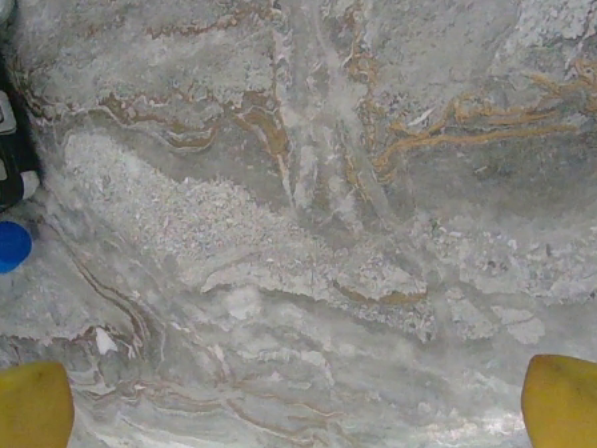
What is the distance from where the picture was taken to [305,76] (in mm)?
196

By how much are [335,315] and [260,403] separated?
0.241ft

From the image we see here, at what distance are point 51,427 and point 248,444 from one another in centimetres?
20.2

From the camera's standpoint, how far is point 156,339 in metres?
0.300

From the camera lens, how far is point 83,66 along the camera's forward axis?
0.275m

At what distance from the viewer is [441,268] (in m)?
0.186

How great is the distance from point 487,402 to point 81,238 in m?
0.243

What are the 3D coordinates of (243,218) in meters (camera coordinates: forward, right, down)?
(0.235, -0.025, -0.003)

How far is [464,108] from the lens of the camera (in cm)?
16.6

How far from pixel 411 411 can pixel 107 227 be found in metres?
0.193

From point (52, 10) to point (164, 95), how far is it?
98 mm

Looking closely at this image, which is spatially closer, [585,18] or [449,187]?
[585,18]

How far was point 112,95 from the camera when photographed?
0.873 feet

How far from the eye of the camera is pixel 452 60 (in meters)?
0.164

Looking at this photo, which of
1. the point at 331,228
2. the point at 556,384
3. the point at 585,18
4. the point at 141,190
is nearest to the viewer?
the point at 556,384

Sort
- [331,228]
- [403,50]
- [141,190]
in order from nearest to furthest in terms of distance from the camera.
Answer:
1. [403,50]
2. [331,228]
3. [141,190]

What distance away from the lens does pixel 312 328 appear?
0.228 metres

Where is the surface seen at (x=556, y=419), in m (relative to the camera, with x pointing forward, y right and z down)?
(0.086, 0.042, 0.031)

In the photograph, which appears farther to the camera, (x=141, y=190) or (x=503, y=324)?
(x=141, y=190)

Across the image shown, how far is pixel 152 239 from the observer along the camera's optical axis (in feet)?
0.910

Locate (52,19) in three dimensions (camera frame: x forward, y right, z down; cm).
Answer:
(27.9, -13.7, -11.4)

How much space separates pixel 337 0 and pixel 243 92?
57 mm

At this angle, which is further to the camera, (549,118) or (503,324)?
(503,324)
